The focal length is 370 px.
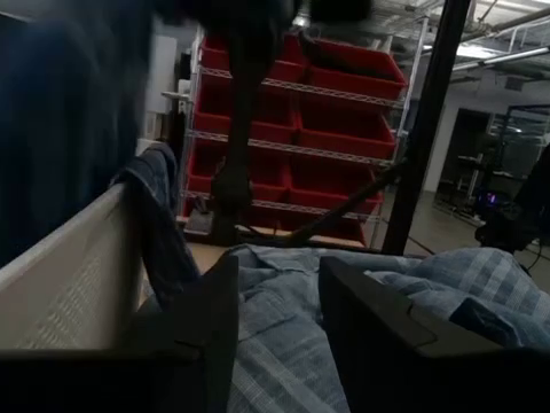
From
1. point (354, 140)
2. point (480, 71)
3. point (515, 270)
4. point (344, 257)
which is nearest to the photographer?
point (515, 270)

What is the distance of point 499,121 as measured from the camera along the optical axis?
4773 millimetres

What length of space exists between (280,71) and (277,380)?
5.022 feet

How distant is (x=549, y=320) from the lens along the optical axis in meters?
0.292

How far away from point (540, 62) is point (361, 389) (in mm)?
5735

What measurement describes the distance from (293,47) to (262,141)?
1.459 ft

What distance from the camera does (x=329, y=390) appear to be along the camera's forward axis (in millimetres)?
179

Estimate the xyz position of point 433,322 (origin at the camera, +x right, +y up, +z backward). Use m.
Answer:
(0.029, -0.021, -0.069)

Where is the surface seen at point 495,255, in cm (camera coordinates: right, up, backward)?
(18.9, -4.2, -32.9)

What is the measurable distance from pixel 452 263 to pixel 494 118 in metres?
5.257

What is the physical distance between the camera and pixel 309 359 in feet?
0.634

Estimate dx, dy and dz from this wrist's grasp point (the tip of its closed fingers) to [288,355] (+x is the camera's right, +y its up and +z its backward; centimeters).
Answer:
(0.4, -5.8, -8.6)

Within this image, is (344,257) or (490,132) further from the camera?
(490,132)

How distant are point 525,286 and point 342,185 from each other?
1869 millimetres

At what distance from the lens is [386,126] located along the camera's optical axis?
186.0 cm

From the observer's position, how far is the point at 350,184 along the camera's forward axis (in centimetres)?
217.4

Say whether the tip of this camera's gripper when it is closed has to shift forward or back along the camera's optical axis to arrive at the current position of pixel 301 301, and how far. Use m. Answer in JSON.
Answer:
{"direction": "forward", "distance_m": 0.144}

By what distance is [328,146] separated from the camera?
191.3 cm

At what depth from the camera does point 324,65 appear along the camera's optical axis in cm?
159.5

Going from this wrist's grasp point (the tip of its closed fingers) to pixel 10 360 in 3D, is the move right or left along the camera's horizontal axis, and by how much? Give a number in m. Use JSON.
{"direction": "left", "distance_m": 0.027}

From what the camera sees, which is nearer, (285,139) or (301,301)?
(301,301)

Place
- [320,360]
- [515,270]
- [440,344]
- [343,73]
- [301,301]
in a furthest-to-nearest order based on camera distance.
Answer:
[343,73], [515,270], [301,301], [320,360], [440,344]

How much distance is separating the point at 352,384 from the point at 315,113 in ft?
5.744

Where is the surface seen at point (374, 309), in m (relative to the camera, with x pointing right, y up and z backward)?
(0.019, -0.020, -0.074)

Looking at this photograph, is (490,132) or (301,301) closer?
(301,301)

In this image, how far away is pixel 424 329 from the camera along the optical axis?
2.59 inches

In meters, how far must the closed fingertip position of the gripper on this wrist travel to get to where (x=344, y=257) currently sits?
0.298
